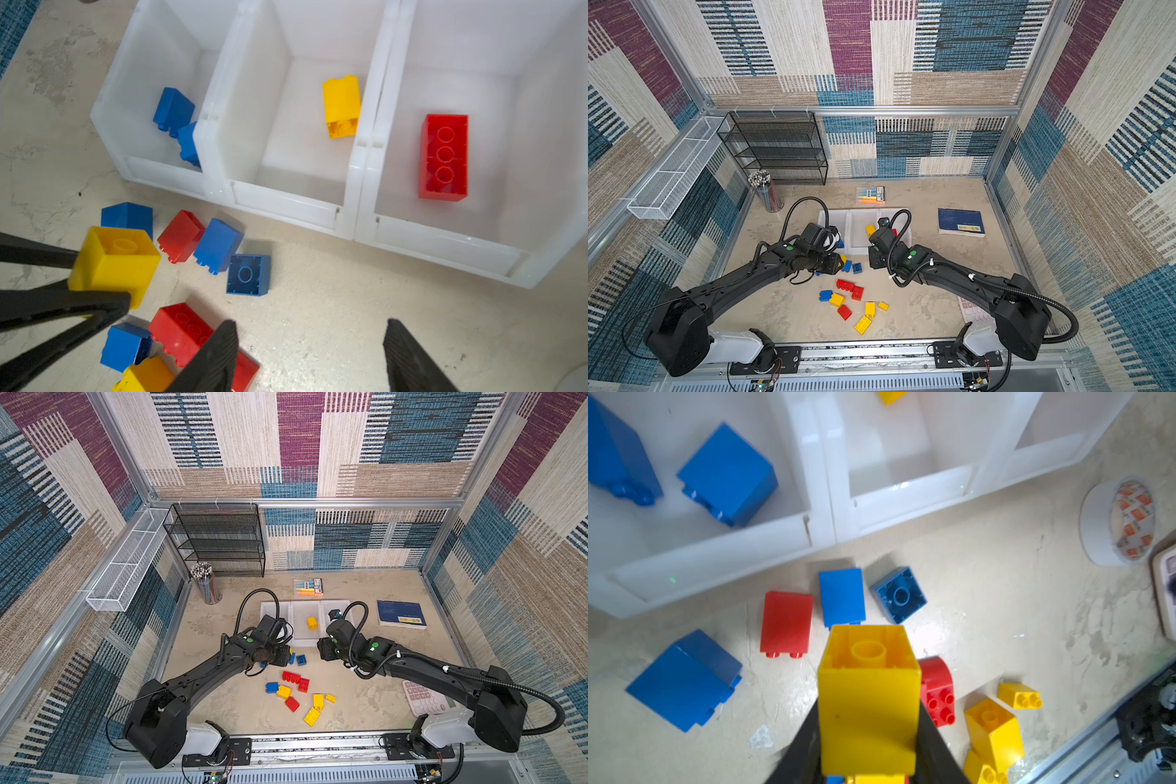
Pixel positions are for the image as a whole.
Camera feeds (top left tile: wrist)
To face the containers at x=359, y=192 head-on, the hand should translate 35 millimetres right and 14 millimetres up.
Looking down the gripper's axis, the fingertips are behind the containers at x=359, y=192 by 89 millimetres.
